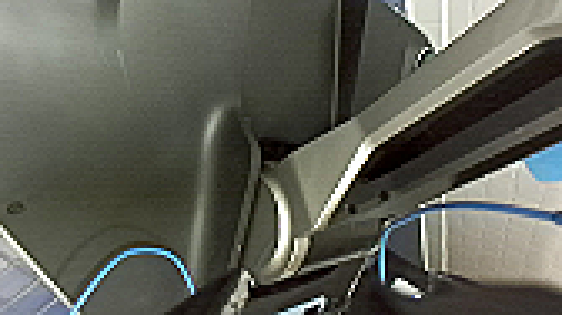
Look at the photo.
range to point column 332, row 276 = 48.5 centimeters
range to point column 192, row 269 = 31.1 centimeters
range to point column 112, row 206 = 25.2 centimeters
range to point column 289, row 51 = 39.0 centimeters
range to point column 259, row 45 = 35.9 centimeters
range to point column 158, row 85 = 25.8 centimeters
